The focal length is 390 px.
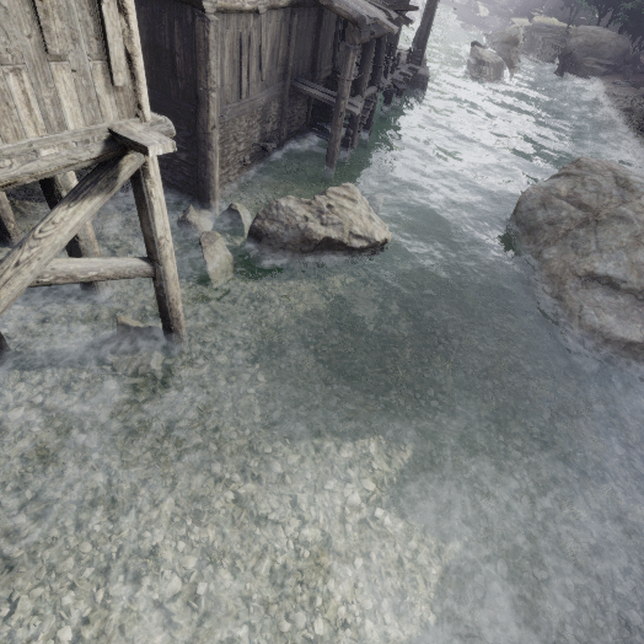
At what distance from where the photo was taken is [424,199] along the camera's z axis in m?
16.1

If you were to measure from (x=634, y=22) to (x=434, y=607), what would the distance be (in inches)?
2525

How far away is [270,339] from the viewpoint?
30.2 feet

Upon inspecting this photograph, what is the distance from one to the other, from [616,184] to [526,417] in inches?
368

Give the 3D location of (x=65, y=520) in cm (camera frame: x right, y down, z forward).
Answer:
(-378, 293, 594)

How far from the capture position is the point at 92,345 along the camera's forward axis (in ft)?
26.3

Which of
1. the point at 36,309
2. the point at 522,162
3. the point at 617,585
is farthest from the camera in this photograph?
the point at 522,162

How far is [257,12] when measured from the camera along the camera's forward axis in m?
10.6

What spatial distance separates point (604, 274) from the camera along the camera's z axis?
35.8 feet

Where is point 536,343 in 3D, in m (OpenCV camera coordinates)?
(6.03, 0.60, 10.92)

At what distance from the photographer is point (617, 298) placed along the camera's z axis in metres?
10.6

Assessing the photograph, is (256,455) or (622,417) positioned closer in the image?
(256,455)

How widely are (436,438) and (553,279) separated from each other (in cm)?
690

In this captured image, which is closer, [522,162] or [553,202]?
[553,202]

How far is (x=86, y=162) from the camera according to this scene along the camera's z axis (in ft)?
15.8

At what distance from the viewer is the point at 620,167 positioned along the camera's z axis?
14.1 m

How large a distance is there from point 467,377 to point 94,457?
795 cm

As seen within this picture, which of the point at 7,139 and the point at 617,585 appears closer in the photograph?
the point at 7,139

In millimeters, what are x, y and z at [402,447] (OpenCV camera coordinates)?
(1629, 2527, 7909)

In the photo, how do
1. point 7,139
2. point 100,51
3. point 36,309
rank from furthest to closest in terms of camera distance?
point 36,309 > point 100,51 > point 7,139

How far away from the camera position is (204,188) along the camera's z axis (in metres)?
11.1

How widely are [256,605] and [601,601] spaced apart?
561cm

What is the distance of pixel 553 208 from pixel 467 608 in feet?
41.0
